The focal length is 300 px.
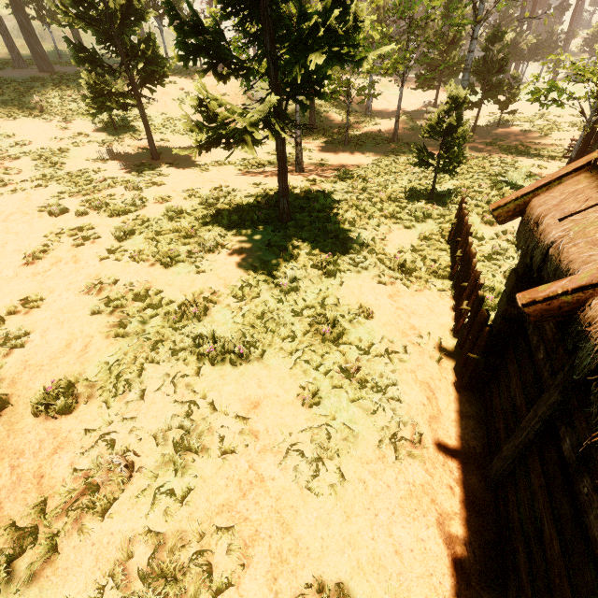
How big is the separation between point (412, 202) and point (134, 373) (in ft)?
34.6

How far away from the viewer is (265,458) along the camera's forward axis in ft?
14.1

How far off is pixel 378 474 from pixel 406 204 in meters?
9.29

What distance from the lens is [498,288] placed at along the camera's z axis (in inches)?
271

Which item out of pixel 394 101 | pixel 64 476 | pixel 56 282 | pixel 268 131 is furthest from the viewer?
pixel 394 101

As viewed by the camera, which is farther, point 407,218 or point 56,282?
point 407,218

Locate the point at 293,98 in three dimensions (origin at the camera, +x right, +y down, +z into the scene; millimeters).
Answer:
(-130, -5080, 7578)

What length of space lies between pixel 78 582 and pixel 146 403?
2.13 m

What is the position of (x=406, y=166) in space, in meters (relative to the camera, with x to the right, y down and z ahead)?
(5.85, -7.17, 16.22)

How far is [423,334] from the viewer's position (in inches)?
248

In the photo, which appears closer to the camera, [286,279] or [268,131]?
[268,131]

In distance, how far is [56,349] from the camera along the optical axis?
5805 millimetres

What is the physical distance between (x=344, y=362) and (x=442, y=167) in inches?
324

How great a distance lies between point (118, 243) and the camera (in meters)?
8.61

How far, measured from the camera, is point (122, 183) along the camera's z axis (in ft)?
41.5

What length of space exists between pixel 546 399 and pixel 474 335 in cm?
200

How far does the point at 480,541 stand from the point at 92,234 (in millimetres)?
11201

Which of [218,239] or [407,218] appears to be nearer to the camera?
[218,239]

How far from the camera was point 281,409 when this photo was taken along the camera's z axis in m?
4.87

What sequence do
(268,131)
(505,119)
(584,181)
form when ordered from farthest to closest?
(505,119), (268,131), (584,181)

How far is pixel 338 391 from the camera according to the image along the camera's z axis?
519 cm

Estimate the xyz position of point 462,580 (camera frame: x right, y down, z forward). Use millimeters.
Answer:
(1941, 3334, 3539)

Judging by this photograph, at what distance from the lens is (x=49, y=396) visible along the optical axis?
475 cm
